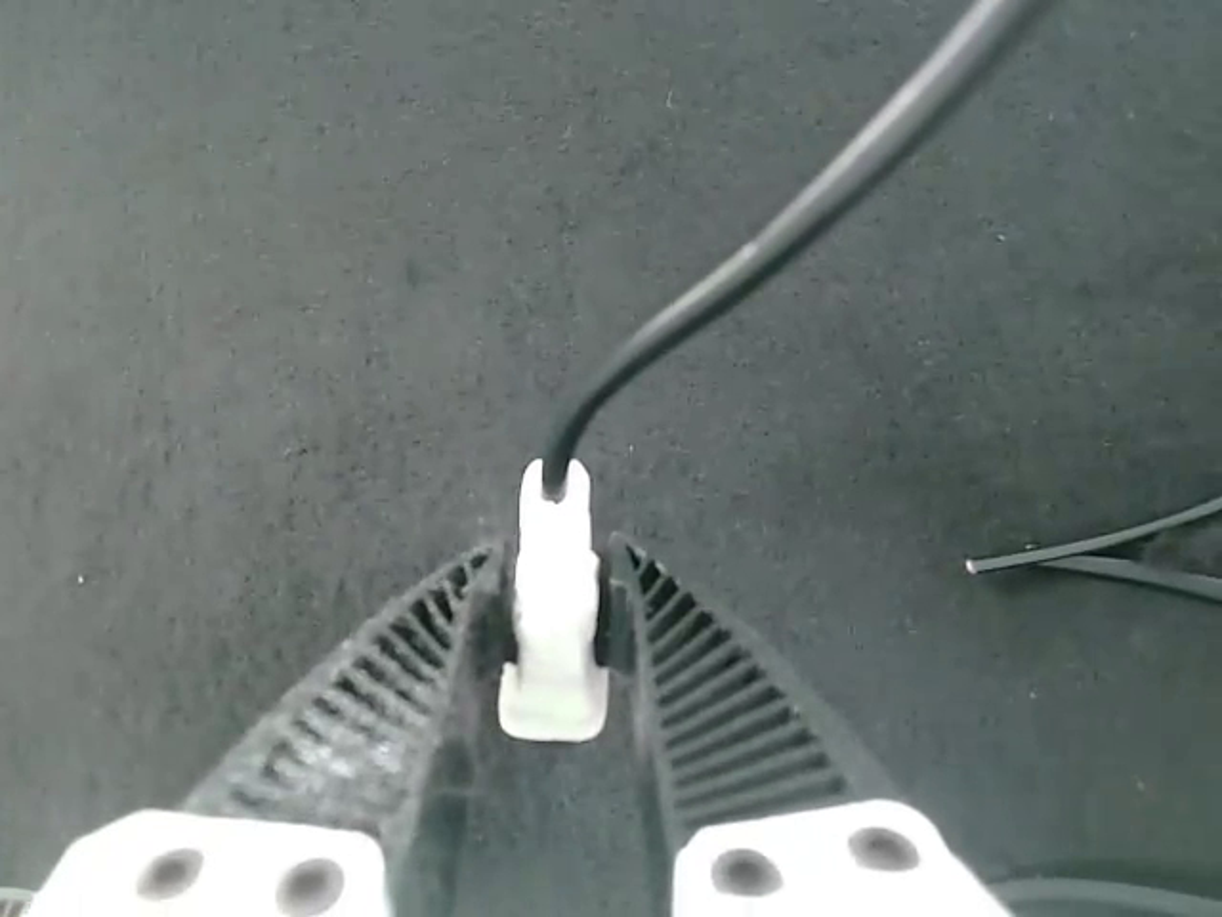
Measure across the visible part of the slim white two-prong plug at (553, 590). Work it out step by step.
Actual size: about 3.7 cm
Edge pixels: (553, 501), (553, 740)
Size in the image = 740 - 501 = 239 px
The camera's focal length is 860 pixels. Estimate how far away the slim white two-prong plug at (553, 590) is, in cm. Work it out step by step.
Distance = focal length * actual size / size in the image = 860 * 3.7 / 239 = 13.3 cm
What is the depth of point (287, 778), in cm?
8.4
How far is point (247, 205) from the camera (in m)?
0.283
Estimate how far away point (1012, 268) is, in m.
0.220
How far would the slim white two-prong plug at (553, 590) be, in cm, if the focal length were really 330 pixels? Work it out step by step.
Distance = focal length * actual size / size in the image = 330 * 3.7 / 239 = 5.1 cm
